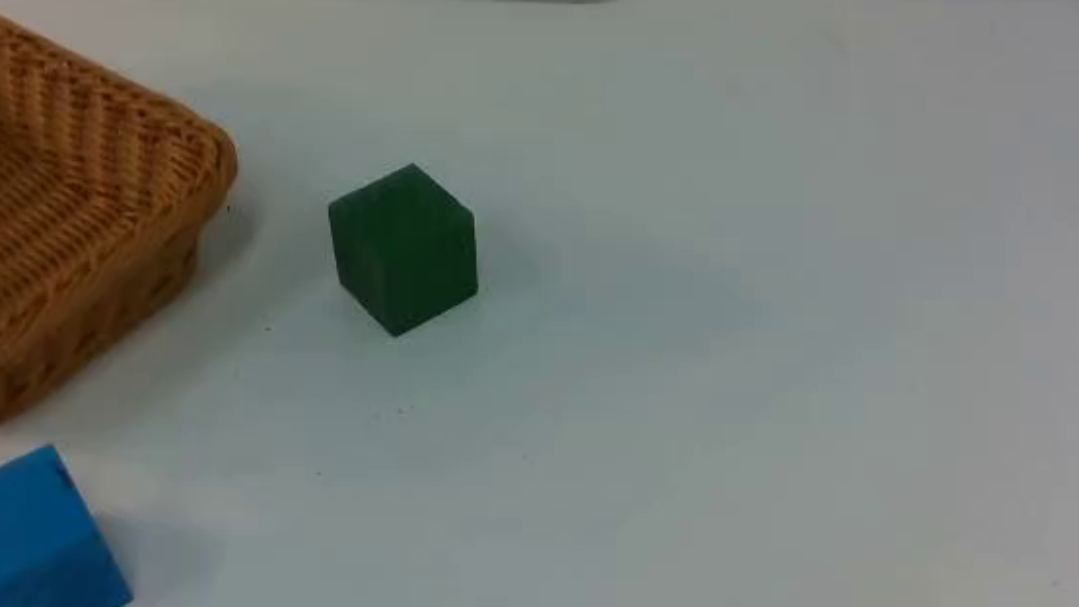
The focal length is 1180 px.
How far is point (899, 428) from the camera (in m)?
0.495
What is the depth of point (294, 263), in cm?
58.3
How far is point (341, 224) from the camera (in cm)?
53.3
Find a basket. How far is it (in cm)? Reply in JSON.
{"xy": [26, 195], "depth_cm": 61.1}
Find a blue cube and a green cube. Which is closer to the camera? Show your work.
Blue cube: pixel (35, 567), depth ≈ 41.7 cm
Green cube: pixel (403, 234), depth ≈ 51.9 cm
Compare the depths: 41.7 < 51.9
Answer: blue cube
